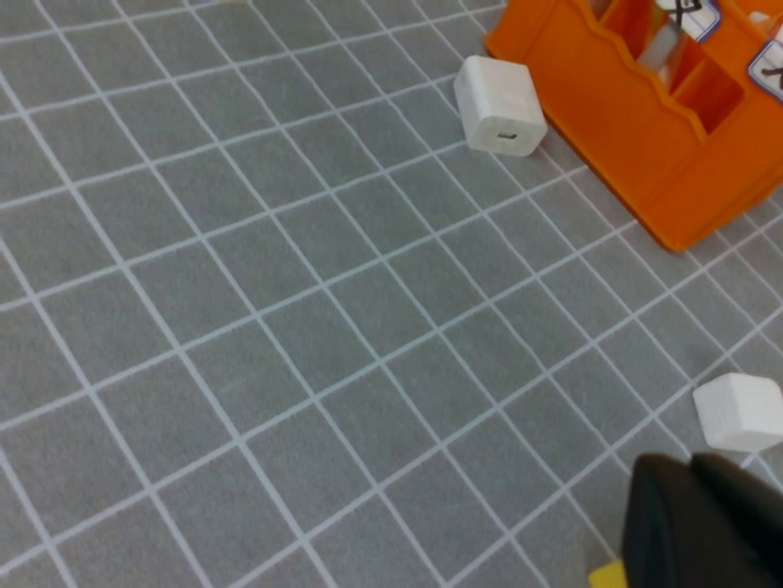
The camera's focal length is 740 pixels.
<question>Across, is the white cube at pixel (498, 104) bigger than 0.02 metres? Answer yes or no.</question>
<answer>Yes.</answer>
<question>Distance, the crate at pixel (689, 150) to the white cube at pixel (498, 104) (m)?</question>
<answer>0.114 metres.</answer>
